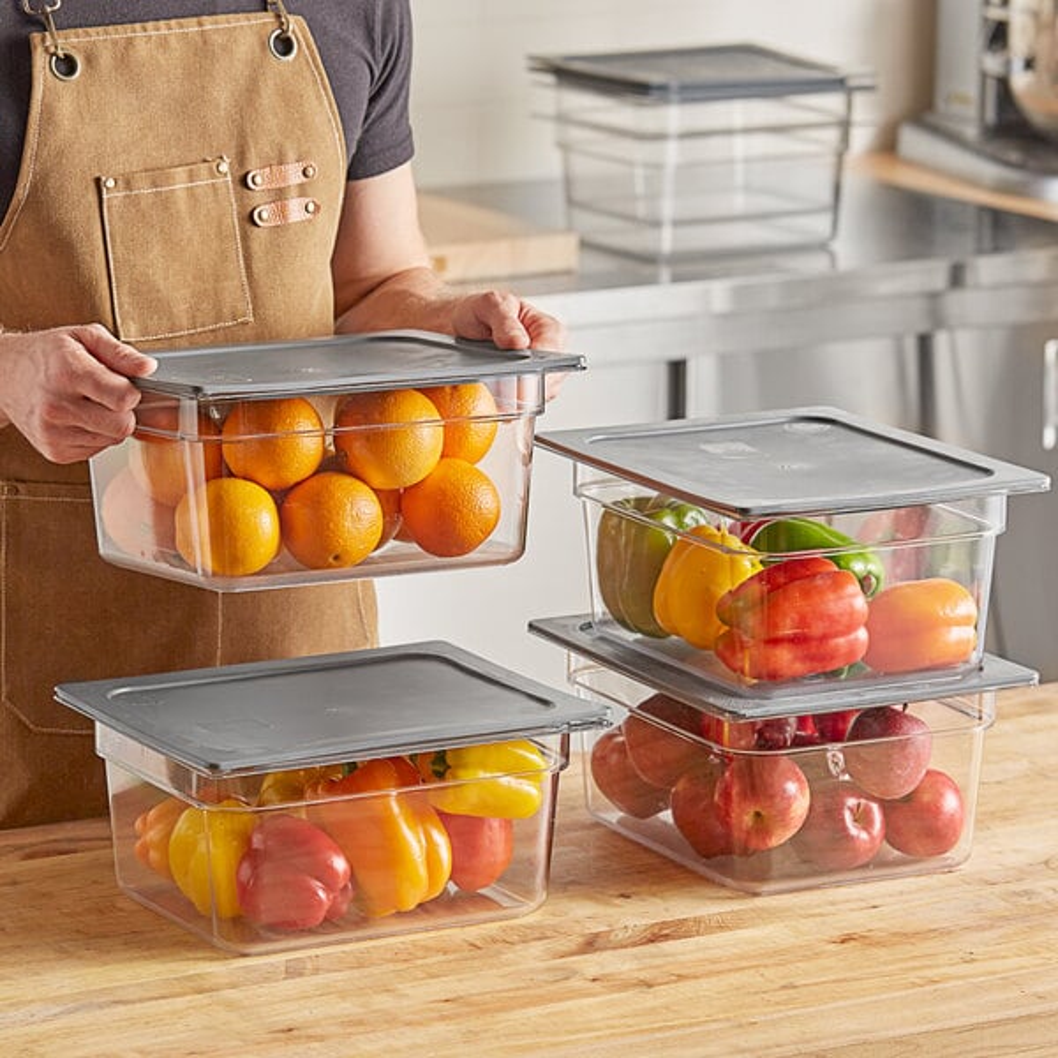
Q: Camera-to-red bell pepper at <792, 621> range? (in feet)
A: 8.1 feet
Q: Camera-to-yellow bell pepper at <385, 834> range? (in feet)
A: 8.1 feet
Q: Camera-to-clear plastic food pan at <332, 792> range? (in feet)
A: 8.0 feet
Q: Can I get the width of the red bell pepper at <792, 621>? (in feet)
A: 0.3 feet
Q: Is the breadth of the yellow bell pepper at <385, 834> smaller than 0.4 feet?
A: Yes
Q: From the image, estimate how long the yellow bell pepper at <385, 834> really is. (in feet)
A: 0.3 feet
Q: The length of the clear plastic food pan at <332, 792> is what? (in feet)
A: 1.0 feet
